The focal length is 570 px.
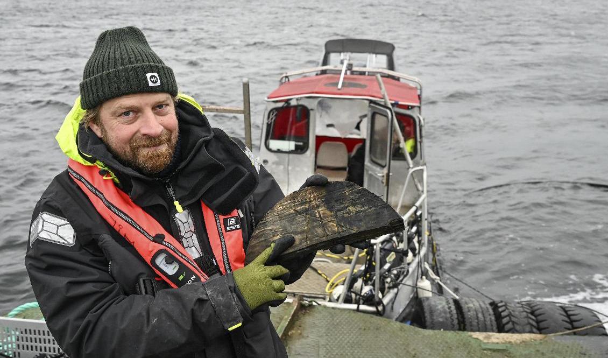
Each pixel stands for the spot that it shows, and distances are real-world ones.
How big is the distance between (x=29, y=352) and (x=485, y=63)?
78.8 feet

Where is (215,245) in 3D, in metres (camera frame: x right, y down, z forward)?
(-0.34, 0.26, 2.22)

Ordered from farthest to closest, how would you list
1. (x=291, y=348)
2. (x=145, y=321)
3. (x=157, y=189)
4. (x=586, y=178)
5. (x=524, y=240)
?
(x=586, y=178) → (x=524, y=240) → (x=291, y=348) → (x=157, y=189) → (x=145, y=321)

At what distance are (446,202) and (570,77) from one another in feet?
41.4

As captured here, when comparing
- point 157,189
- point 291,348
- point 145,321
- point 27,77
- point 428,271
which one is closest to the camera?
point 145,321

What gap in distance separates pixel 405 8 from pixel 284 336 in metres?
34.0

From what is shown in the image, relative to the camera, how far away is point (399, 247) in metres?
7.71

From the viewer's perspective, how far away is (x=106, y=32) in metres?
2.20

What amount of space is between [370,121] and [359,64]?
11626 millimetres

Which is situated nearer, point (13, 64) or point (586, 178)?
point (586, 178)

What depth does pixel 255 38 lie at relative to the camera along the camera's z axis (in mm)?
28219

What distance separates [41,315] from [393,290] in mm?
3757

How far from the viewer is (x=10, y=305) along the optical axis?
360 inches

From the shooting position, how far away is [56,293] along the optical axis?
1.87 m

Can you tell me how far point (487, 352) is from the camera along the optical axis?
13.7 feet

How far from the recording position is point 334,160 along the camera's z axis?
9812 mm

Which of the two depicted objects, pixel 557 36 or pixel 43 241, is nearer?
pixel 43 241

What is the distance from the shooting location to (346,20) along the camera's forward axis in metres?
32.3

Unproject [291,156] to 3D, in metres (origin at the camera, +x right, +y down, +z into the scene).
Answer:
(-0.21, -0.37, 9.41)

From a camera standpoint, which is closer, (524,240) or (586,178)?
(524,240)

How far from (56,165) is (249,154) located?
511 inches

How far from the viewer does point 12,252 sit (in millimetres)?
10430

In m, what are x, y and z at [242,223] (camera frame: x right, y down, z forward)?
(-0.25, 0.18, 2.36)
